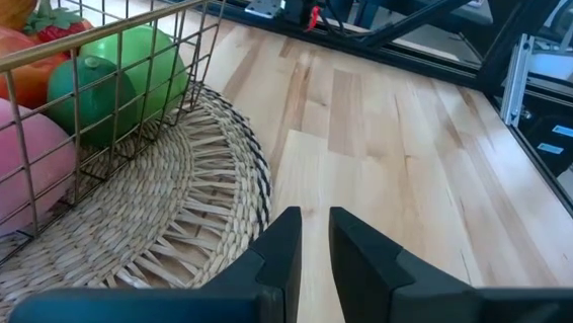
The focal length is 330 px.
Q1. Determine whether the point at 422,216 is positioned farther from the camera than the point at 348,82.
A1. no

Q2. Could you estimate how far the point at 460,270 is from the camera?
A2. approximately 25.6 cm

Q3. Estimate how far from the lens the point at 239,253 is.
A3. approximately 21.5 cm

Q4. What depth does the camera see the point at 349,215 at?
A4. approximately 9.8 cm

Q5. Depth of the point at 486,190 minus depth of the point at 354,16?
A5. approximately -60.9 cm

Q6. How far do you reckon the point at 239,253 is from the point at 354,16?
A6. approximately 92.0 cm

